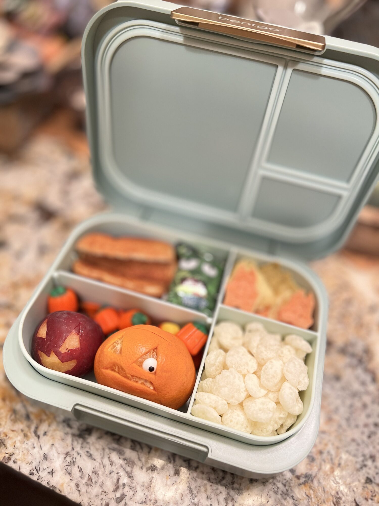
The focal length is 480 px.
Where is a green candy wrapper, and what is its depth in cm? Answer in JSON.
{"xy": [196, 279], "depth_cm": 37.1}
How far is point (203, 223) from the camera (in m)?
0.40
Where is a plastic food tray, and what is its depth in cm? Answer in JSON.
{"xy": [172, 315], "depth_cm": 35.5}
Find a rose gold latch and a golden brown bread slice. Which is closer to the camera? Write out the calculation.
Rose gold latch: pixel (248, 28), depth: about 29.0 cm
Golden brown bread slice: pixel (125, 248), depth: about 37.6 cm
Comparison: 29.0 < 37.6
Closer to the camera: rose gold latch
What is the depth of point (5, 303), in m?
0.38
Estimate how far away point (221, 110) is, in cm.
33.4
